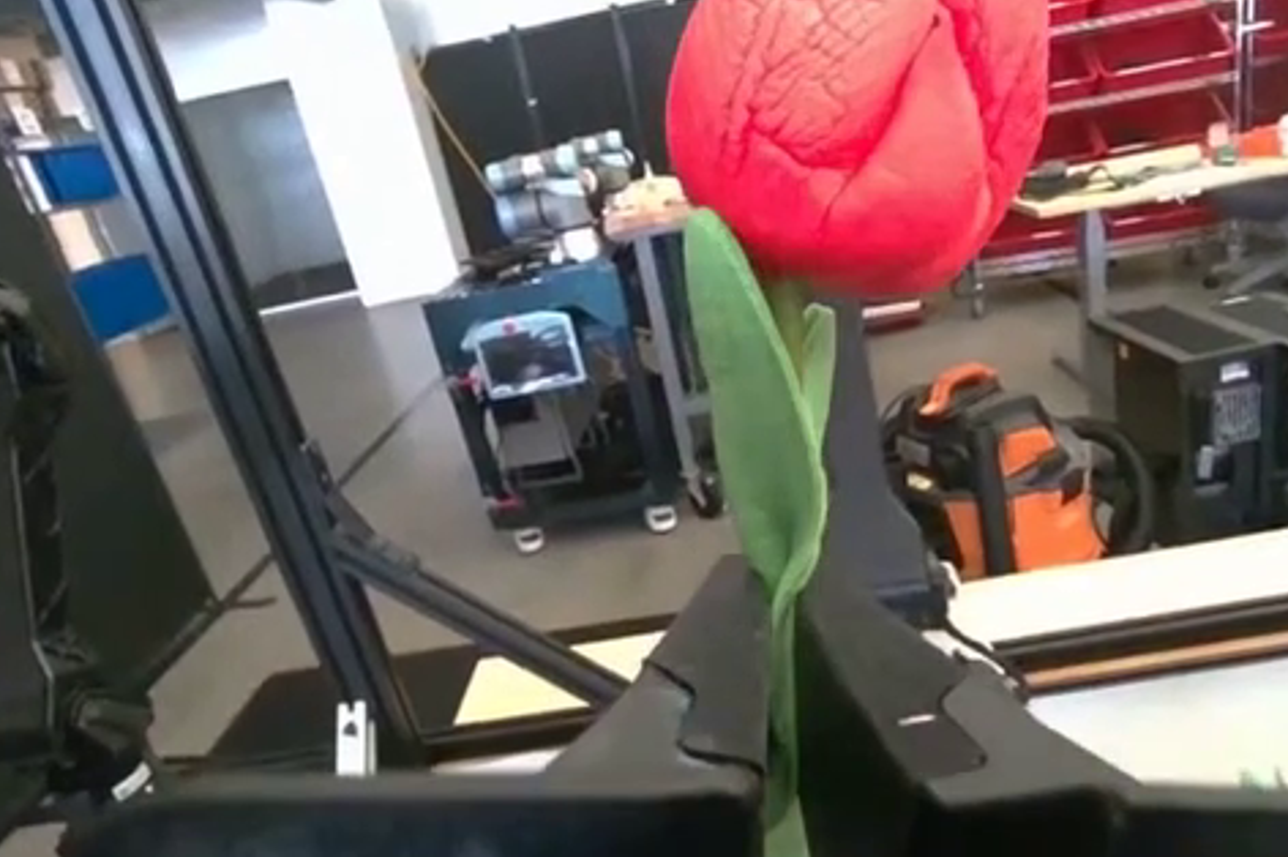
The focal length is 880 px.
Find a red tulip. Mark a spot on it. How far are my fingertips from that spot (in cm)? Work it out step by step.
Where the fingertips would meet: at (787, 589), depth ≈ 10.9 cm
Red tulip: at (858, 64), depth ≈ 8.3 cm
Forward = object depth - fingertip depth = 8.3 - 10.9 = -2.6 cm
Right of the fingertips ≈ 0.4 cm
Down from the fingertips ≈ -5.4 cm
Total distance = sqrt(forward^2 + right^2 + down^2) = sqrt((-2.6)^2 + 0.4^2 + (-5.4)^2) = 6.0 cm
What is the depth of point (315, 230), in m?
4.947
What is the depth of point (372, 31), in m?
4.653
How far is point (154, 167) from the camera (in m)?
0.481
